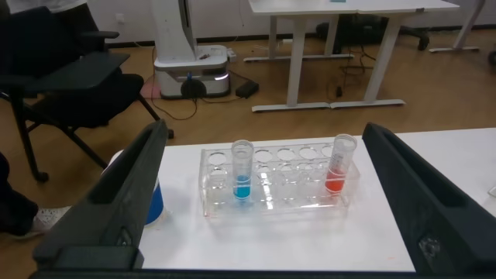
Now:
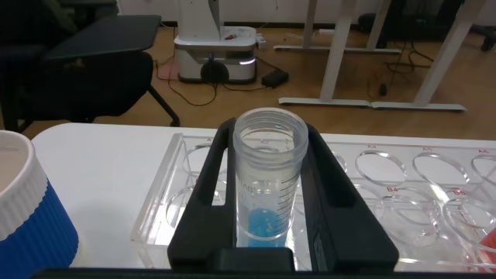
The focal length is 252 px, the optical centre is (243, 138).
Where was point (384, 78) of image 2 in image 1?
[339, 81]
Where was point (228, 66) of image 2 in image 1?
[205, 82]
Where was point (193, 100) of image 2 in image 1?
[177, 115]
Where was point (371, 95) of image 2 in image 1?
[330, 97]
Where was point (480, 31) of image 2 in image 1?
[415, 33]
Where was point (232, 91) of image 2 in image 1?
[210, 104]
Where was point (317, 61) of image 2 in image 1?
[282, 69]
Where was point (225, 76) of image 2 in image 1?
[203, 91]
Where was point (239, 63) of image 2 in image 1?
[214, 78]
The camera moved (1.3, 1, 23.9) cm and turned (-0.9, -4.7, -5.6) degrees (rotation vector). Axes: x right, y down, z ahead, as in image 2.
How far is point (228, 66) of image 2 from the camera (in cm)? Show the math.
In image 1: (205, 82)
Lens distortion: small
With the camera's turn undone = (205, 82) rotated by (0.9, 4.7, 5.6) degrees = (232, 76)
Shift in y = 76 - 66 = 10 px
Pixels from centre = 76 - 138 = -62 px
Depth = (focal length * move down - pixels from centre * move ahead) / shift = (252 * 1 - (-62) * 23.9) / 10 = (252 - (-1481.8)) / 10 = 1733.8 / 10 = 173.4 cm
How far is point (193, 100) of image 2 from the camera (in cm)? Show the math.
In image 1: (177, 115)
Lens distortion: small
With the camera's turn undone = (177, 115) rotated by (0.9, 4.7, 5.6) degrees = (201, 106)
Shift in x = 201 - 193 = 8 px, too small to triangulate
Depth by eye: about 165.8 cm
